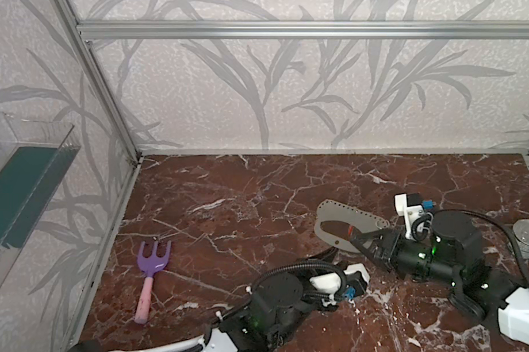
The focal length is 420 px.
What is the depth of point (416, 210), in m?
0.740
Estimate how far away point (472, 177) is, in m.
1.192
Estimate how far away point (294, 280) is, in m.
0.623
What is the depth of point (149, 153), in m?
1.257
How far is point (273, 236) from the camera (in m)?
1.059
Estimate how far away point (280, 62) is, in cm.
105.5
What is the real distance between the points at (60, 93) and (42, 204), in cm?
35.9
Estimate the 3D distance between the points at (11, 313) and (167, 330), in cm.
28.3
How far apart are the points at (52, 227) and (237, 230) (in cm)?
40.2
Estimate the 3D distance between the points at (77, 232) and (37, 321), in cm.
21.9
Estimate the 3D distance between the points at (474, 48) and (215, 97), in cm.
67.4
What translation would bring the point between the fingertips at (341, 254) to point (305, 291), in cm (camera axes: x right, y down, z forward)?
-6.4, 4.6, -9.7
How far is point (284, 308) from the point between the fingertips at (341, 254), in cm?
22.0
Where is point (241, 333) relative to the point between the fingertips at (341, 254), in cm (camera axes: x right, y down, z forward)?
-15.8, 9.3, -16.0
